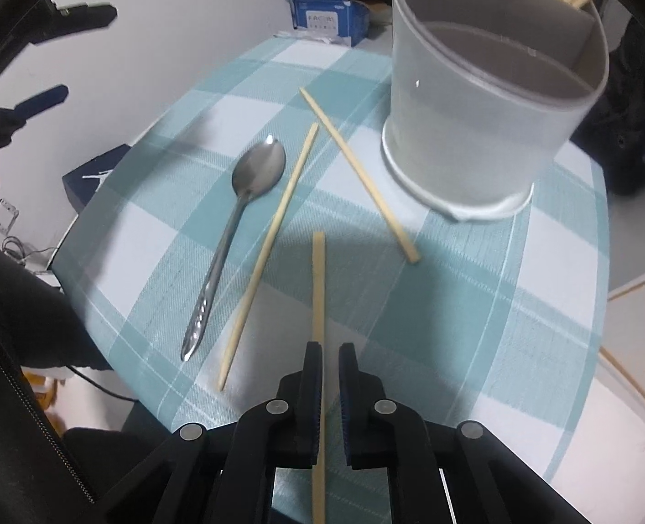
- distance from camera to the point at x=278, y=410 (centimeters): 7
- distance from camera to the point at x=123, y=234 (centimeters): 19
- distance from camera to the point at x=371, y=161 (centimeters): 19
